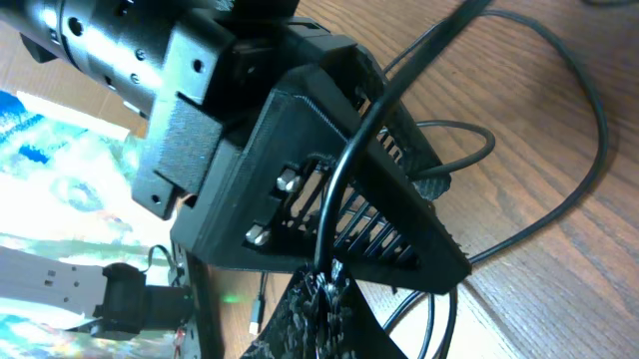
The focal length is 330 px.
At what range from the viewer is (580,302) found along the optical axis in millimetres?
195

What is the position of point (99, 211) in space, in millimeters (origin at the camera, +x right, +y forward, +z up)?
(-662, 979, -104)

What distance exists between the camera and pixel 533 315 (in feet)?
0.686

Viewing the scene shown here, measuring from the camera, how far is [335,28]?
0.478 metres

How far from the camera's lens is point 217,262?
0.315 ft

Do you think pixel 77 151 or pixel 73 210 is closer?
pixel 77 151

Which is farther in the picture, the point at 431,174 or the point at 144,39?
the point at 431,174

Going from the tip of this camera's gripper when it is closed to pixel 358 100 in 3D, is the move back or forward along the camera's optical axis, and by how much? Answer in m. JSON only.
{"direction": "forward", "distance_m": 0.056}

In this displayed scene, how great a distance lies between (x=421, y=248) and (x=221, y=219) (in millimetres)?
58

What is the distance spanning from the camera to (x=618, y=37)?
222 mm

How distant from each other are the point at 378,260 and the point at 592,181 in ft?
0.637

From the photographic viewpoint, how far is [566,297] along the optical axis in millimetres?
200

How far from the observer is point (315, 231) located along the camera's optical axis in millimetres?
105

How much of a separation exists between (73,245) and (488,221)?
3.915ft

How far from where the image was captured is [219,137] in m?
0.081

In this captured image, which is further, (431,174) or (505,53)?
(505,53)

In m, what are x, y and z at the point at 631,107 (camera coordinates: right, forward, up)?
(0.202, 0.206, 0.045)

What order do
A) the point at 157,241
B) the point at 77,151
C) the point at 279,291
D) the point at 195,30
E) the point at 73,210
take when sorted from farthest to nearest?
the point at 157,241, the point at 73,210, the point at 77,151, the point at 279,291, the point at 195,30

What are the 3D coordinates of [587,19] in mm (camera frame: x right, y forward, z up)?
(202, 239, 118)

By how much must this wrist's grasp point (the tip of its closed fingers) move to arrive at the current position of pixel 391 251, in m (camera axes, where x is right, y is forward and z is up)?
(0.023, 0.005, 0.012)

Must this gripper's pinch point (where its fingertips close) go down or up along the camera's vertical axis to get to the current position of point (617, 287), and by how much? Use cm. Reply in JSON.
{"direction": "down", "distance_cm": 2.9}

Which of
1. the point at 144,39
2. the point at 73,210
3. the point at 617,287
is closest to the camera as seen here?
the point at 144,39

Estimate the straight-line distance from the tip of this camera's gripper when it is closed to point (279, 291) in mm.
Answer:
322

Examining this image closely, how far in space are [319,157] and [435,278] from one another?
0.181 ft

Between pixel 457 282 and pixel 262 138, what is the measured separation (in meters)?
0.074

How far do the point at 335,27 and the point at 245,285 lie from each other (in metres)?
0.396

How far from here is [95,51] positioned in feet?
0.349
